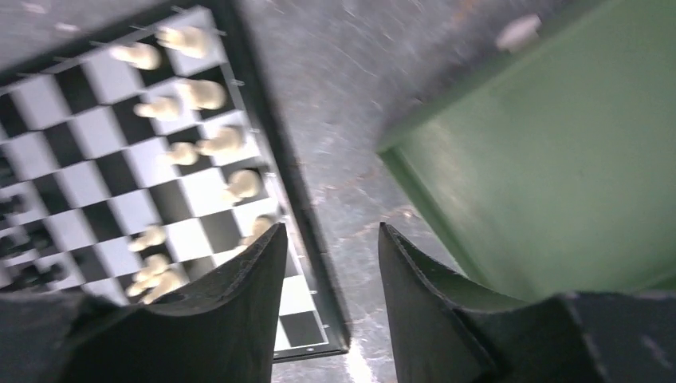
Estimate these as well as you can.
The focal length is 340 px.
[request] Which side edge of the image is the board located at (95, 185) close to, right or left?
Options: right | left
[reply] left
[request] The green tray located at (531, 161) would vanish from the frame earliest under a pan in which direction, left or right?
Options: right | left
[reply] left
